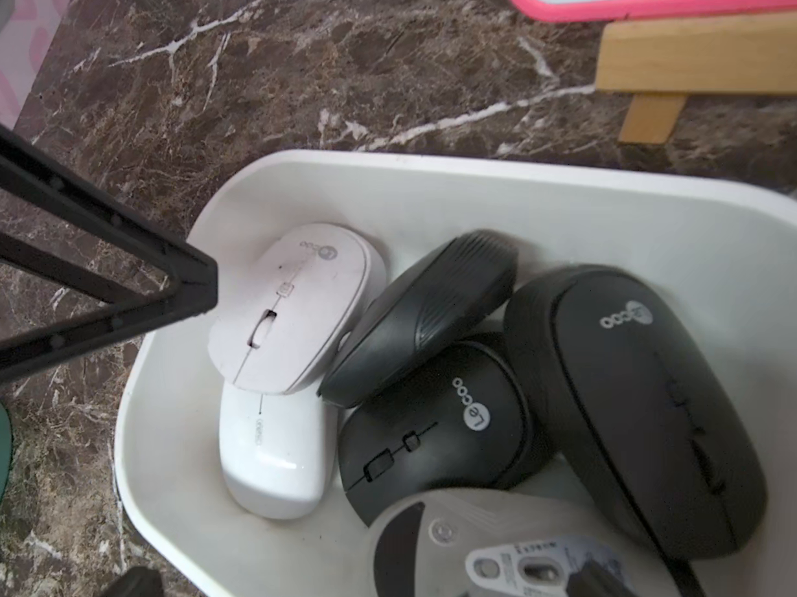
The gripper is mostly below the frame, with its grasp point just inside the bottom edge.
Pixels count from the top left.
Question: Sideways distance, fingertips to the black mouse at (x=632, y=408)?
Answer: 8.8 cm right

Question: What lateral correction lines the TCP up with the white oval computer mouse at (x=317, y=278)?
Answer: 2.0 cm left

Question: How far forward must the end effector still travel before its fingertips draw level with the white oval computer mouse at (x=317, y=278)?
Answer: about 12.7 cm

Question: How much should the claw move across and up or down to aim at the white storage box at (x=745, y=259)?
Answer: 11.8 cm right, 5.0 cm up

Question: How far ahead of the fingertips, along the gripper's axis, is the black mouse at (x=632, y=408)?
Answer: about 5.5 cm

Question: Report the black mouse at (x=632, y=408)'s offset above or below the gripper's aim line in the gripper frame.
Answer: 0.8 cm up

